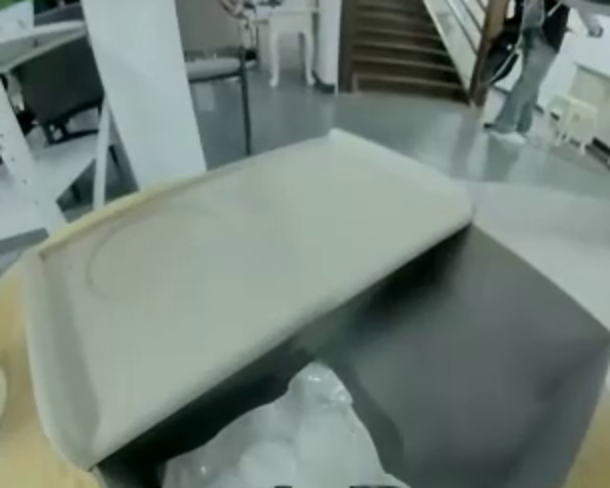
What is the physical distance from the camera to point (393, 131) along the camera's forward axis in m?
2.157

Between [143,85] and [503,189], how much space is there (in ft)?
5.869

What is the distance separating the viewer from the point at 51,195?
0.720m

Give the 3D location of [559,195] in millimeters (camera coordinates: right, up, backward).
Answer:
(1609, 420, -1671)

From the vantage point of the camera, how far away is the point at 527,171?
189.2 cm

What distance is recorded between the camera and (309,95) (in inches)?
109.48

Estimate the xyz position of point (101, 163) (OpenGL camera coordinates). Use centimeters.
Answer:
(-66.1, 29.9, -93.4)

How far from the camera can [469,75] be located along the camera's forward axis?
2721 millimetres

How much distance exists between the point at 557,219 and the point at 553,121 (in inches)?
72.36

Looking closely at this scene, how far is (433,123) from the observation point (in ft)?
7.737

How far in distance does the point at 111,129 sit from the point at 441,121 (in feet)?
7.606

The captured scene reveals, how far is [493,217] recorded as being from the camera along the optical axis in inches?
55.92

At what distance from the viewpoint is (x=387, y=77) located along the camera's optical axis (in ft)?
9.256

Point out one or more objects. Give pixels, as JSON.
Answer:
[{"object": "box", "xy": [497, 359]}, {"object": "lid", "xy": [247, 281]}]
